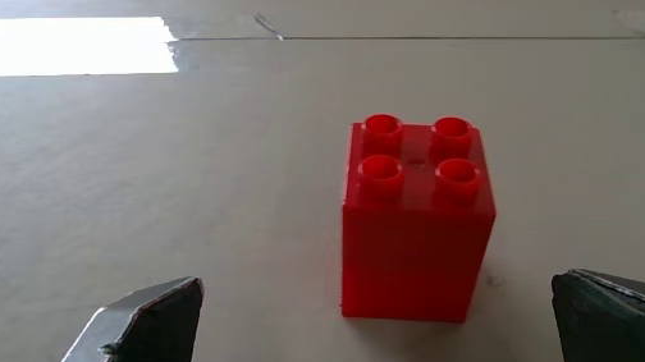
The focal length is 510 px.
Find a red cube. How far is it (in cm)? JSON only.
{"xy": [417, 204], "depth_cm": 10.1}
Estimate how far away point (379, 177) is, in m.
0.106
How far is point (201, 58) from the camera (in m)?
0.216
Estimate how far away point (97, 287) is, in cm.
12.8
